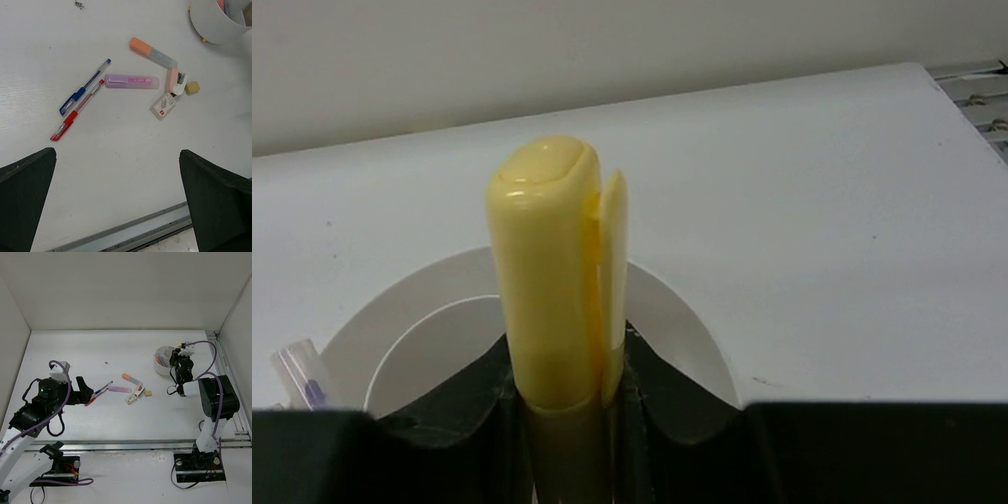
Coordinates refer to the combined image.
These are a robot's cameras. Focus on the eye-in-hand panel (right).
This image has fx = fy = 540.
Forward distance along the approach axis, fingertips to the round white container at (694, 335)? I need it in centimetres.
~1.7 centimetres
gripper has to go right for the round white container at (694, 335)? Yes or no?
yes
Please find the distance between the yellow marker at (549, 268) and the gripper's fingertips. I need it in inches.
~2.6 inches
